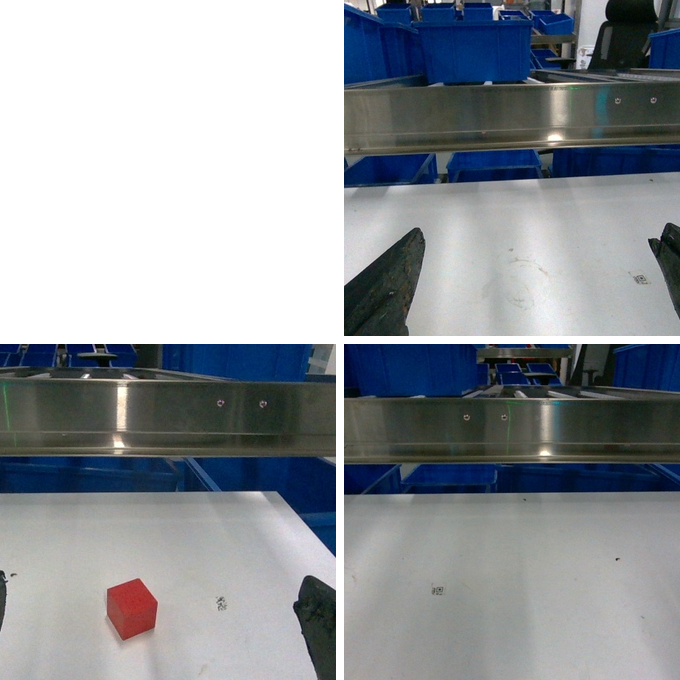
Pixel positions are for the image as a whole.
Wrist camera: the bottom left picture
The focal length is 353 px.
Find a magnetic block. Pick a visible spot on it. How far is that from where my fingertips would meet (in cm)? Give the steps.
Where the fingertips would meet: at (150, 584), depth ≈ 10.1 cm
Magnetic block: at (132, 607), depth ≈ 31.3 cm
Ahead = object depth − fingertip depth = 31.3 − 10.1 = 21.2 cm
Right of the fingertips ≈ 0.4 cm
Down from the fingertips ≈ 6.9 cm
Total distance = √(ahead² + right² + down²) = √(21.2² + 0.4² + 6.9²) = 22.3 cm
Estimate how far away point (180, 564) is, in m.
0.41
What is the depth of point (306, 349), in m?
0.88
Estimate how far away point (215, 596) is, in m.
0.37
